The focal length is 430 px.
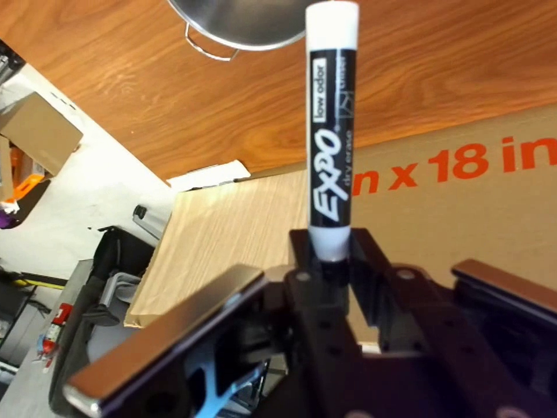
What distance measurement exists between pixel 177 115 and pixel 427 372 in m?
0.366

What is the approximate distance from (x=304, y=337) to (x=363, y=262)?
2.07 inches

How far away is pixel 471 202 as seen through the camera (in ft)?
0.976

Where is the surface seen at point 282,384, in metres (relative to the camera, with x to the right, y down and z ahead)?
(0.001, 0.036, 0.088)

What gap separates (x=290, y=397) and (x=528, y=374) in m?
0.064

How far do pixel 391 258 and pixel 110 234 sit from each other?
2.397m

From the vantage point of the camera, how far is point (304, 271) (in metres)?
0.130

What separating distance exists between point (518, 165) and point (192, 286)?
297 millimetres

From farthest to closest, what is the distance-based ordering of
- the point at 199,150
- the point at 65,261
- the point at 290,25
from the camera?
the point at 65,261, the point at 199,150, the point at 290,25

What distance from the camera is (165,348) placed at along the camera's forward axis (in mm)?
93

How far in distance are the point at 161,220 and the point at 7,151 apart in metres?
0.919

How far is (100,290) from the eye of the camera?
202.0 cm

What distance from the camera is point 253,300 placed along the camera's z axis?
11.4 cm

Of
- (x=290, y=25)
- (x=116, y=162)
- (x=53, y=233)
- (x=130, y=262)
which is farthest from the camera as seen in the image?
(x=53, y=233)

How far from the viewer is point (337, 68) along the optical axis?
0.137 m

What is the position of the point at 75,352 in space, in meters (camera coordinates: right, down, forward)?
(-0.913, 0.645, 1.878)

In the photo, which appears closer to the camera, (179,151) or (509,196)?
(509,196)

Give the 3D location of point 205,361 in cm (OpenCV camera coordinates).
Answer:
(-1.7, 3.5, 9.6)

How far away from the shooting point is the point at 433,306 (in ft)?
0.346

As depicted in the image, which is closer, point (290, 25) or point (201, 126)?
point (290, 25)

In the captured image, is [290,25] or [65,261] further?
[65,261]

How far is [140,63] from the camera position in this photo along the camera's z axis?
1.204ft

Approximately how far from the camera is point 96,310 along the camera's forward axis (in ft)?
6.205
